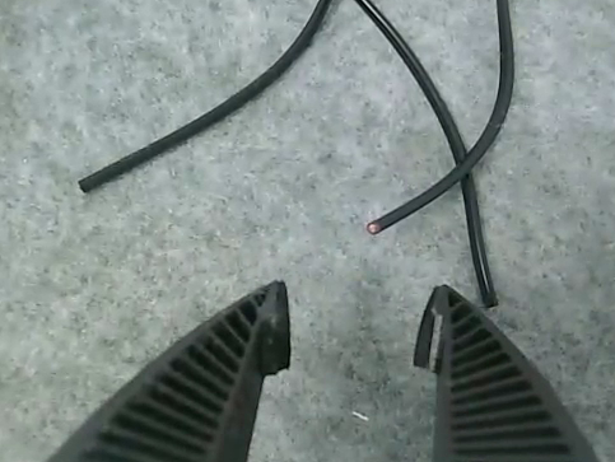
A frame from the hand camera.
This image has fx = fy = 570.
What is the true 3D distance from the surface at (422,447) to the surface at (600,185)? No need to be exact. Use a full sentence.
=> As the crow flies, the surface at (422,447) to the surface at (600,185) is 0.10 metres.
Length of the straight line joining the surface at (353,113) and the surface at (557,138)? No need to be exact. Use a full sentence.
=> The surface at (557,138) lies at a distance from the surface at (353,113) of about 0.07 metres.
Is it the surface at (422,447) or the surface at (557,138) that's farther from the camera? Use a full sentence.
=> Out of the surface at (422,447) and the surface at (557,138), the one further from the camera is the surface at (557,138).
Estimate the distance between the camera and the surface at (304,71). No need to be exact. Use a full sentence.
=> Seen from the camera, the surface at (304,71) lies at a depth of 0.18 metres.
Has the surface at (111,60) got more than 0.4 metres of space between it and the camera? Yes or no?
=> no
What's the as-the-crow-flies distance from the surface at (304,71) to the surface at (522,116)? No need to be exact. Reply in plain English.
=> Straight-line distance, the surface at (304,71) to the surface at (522,116): 0.07 metres.
